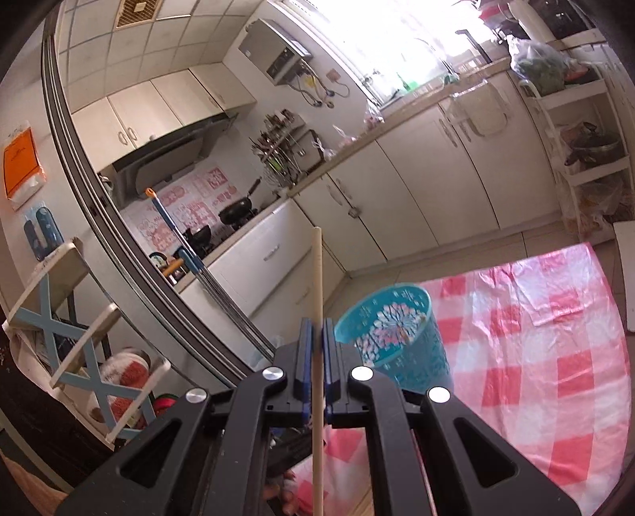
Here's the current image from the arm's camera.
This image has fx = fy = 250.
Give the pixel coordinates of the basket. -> (x=394, y=330)
